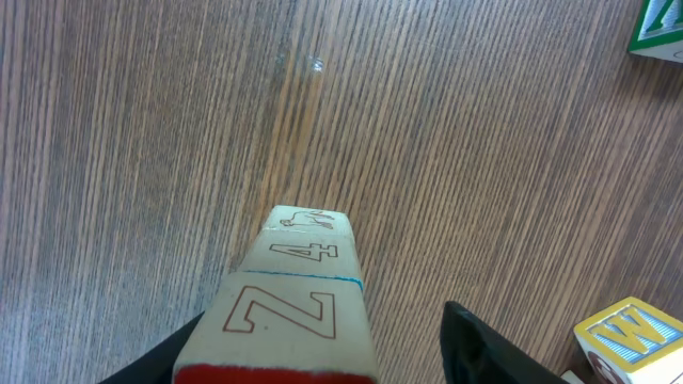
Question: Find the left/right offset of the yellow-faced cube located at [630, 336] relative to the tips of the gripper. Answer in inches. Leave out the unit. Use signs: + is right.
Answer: 4.6

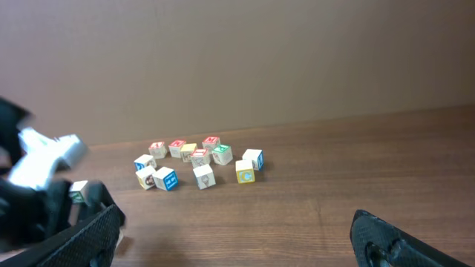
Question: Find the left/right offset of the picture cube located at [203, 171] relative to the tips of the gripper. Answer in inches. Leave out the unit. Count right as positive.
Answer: -2.3

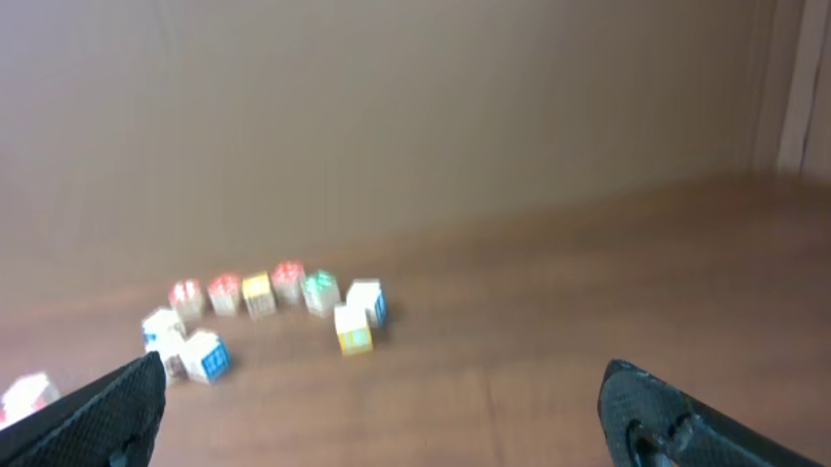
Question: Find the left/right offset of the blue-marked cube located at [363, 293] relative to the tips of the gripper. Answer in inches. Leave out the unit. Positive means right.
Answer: -0.8

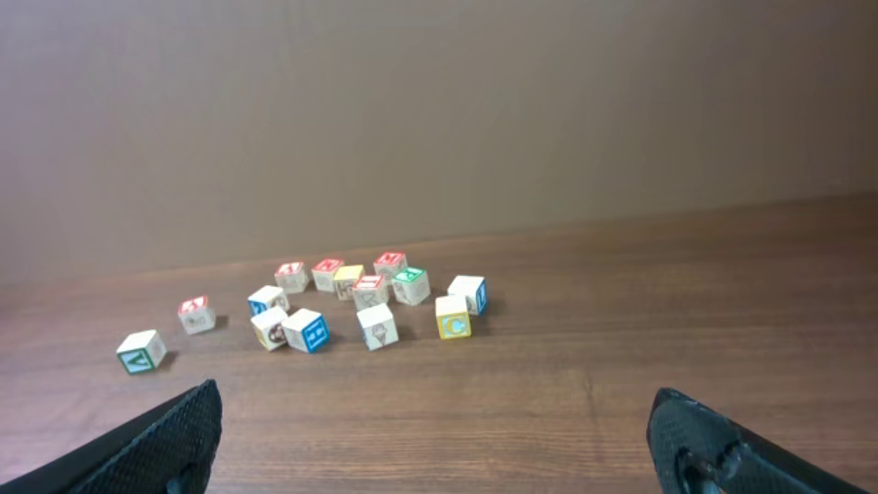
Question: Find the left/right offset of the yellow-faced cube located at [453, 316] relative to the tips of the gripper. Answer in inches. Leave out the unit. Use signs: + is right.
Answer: 0.6

